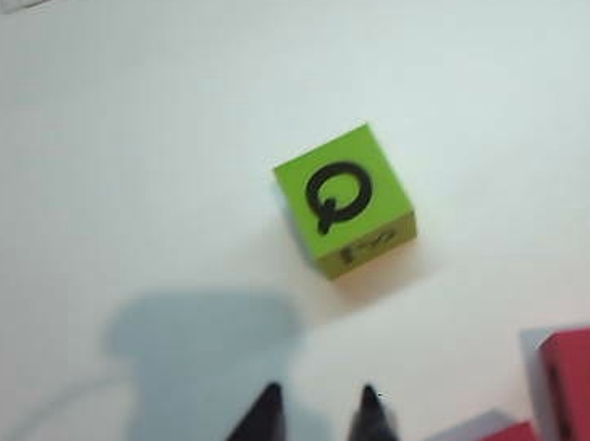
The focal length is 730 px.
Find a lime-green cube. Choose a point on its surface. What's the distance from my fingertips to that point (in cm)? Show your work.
Where the fingertips would meet: pixel (320, 414), depth: about 9.5 cm
Lime-green cube: pixel (343, 191), depth: about 34.2 cm
Forward = object depth - fingertip depth = 34.2 - 9.5 = 24.7 cm
Right of the fingertips: about -1.3 cm
Down from the fingertips: about -0.5 cm
Straight-line distance = sqrt(forward^2 + right^2 + down^2) = sqrt(24.7^2 + (-1.3)^2 + (-0.5)^2) = 24.7 cm
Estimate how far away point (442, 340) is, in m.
0.360
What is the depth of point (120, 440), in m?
0.353
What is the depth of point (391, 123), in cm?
40.8
